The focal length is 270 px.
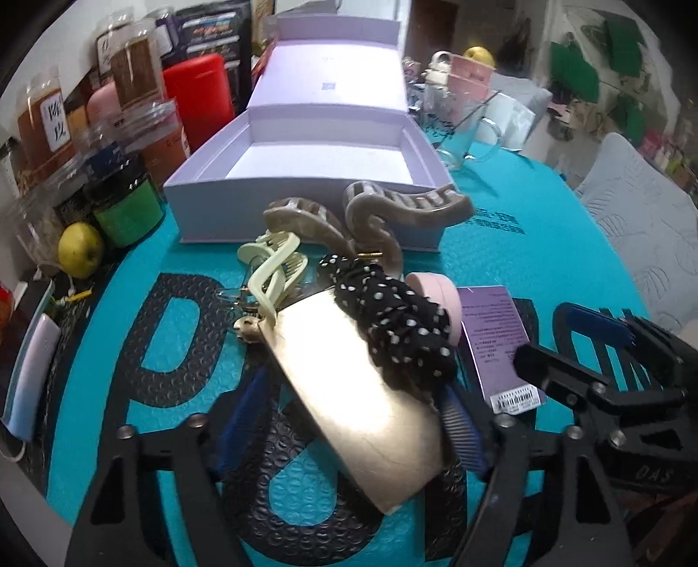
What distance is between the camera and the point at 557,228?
0.862 ft

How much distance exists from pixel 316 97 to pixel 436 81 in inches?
25.03

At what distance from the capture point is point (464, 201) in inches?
5.56

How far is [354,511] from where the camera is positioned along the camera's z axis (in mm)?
98

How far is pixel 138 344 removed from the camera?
5.49 inches

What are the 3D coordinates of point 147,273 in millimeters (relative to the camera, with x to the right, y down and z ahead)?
(-168, -18, 178)

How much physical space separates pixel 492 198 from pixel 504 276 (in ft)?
0.46

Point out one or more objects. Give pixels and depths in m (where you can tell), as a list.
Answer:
- pale chair (646, 210)
- red canister (201, 96): 0.220 m
- lemon (81, 249)
- flat gold box (349, 384): 0.104 m
- polka-dot scrunchie (393, 314): 0.105 m

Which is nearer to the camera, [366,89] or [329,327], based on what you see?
[329,327]

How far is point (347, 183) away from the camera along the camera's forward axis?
0.537 feet

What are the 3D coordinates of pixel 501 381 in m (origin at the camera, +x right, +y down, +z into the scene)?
(0.089, 0.050, 0.131)

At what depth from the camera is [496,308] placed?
160 mm

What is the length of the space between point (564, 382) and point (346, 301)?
105 millimetres

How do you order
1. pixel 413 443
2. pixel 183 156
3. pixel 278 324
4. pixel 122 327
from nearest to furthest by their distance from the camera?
pixel 413 443 → pixel 278 324 → pixel 122 327 → pixel 183 156

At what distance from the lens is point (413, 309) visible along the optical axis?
0.340ft

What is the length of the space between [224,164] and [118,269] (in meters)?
0.16

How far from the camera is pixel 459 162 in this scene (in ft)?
1.01

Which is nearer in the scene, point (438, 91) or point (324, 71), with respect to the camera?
point (438, 91)
